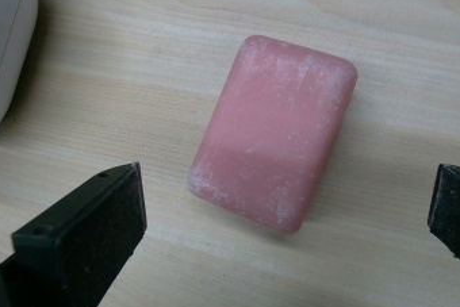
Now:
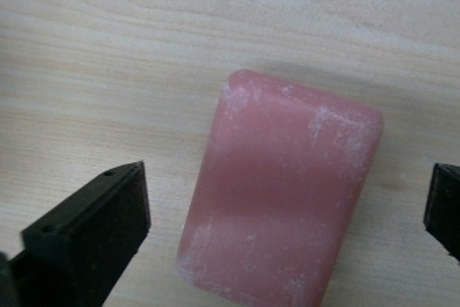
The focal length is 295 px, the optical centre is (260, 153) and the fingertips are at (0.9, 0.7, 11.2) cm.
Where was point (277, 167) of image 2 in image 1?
[273, 97]
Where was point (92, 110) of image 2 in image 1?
[142, 77]
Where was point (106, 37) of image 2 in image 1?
[161, 26]
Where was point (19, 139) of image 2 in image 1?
[83, 97]
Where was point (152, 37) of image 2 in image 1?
[193, 26]
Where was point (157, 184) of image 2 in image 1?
[181, 134]
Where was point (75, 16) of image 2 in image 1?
[141, 12]
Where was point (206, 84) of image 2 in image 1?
[229, 59]
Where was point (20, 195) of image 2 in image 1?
[74, 140]
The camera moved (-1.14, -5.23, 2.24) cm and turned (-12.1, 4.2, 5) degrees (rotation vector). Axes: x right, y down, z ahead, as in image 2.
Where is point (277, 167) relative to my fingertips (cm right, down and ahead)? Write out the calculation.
Same point in image 1: (273, 97)
Lens distortion: small
Without the rotation = (273, 97) rotated by (12.1, -4.2, -5) degrees = (243, 29)
Shift in y = 29 - 167 = -138 px
Pixels from centre = 29 - 153 = -124 px
Depth = (focal length · move down - pixels from centre · move ahead) / shift = (295 · (-5.23) - (-124) · 2.24) / (-138) = (-1542.85 - (-277.76)) / (-138) = -1265.09 / (-138) = 9.2 cm
Right of the camera = (x - centre x) · depth / focal length = (277 - 260) · 9.2 / 295 = 0.5 cm
Down from the camera = (y - centre y) · depth / focal length = (167 - 153) · 9.2 / 295 = 0.4 cm
Offset = (right, down, depth) - fingertips = (0.5, 0.4, 9.2) - (0.9, 0.7, 11.2) = (-0.4, -0.3, -2.0) cm
Would the fingertips close on that exact spot? yes
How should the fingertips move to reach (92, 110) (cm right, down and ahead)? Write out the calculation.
Same point in image 1: (142, 77)
Lens distortion: small
Without the rotation = (142, 77) rotated by (12.1, -4.2, -5) degrees = (95, 15)
Shift in y = 15 - 110 = -95 px
Pixels from centre = 15 - 153 = -138 px
Depth = (focal length · move down - pixels from centre · move ahead) / shift = (295 · (-5.23) - (-138) · 2.24) / (-95) = (-1542.85 - (-309.12)) / (-95) = -1233.73 / (-95) = 13.0 cm
Right of the camera = (x - centre x) · depth / focal length = (92 - 260) · 13.0 / 295 = -7.4 cm
Down from the camera = (y - centre y) · depth / focal length = (110 - 153) · 13.0 / 295 = -1.9 cm
Offset = (right, down, depth) - fingertips = (-7.4, -1.9, 13.0) - (0.9, 0.7, 11.2) = (-8.3, -2.6, 1.8) cm
Would the fingertips close on that exact spot? no
